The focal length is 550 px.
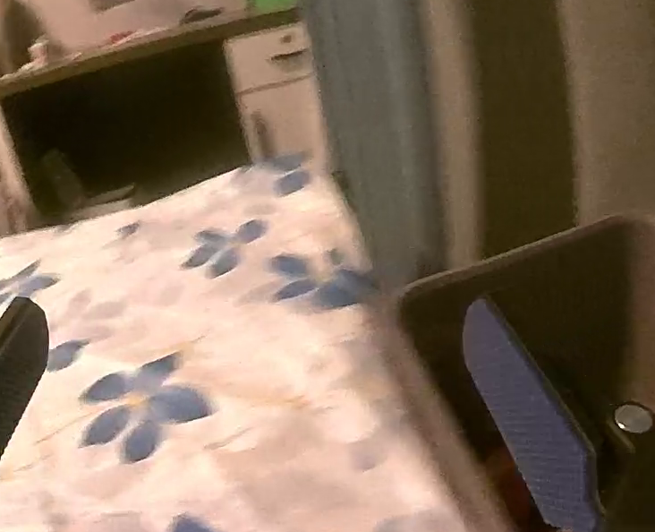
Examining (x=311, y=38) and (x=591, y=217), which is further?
(x=311, y=38)

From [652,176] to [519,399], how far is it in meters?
0.352

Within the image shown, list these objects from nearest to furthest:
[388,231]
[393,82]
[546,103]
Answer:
[546,103]
[393,82]
[388,231]

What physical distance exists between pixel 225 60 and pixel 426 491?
132.4 centimetres

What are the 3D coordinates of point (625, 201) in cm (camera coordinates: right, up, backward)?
(23.8, 4.0, -39.4)

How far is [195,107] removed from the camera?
1620 millimetres

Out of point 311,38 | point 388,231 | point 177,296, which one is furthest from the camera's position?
point 311,38

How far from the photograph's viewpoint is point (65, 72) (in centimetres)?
130.4

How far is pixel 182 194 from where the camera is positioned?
69.3cm

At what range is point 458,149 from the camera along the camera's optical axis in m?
0.478

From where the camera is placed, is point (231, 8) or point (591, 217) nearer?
point (591, 217)

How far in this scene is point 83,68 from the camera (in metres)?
1.311

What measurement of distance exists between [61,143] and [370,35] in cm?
133.0

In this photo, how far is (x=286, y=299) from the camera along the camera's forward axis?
45.9cm

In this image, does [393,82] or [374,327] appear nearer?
[374,327]

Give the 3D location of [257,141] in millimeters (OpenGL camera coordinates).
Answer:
(-191, 340, -1479)

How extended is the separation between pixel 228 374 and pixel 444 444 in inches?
6.97

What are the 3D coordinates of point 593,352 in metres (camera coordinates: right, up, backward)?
(0.225, -0.081, -0.429)

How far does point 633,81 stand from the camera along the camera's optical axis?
1.104ft

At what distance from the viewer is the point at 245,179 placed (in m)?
0.660

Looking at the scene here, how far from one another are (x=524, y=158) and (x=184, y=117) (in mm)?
1387

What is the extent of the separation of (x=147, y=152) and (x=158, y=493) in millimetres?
1565

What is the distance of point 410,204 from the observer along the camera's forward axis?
2.199 ft
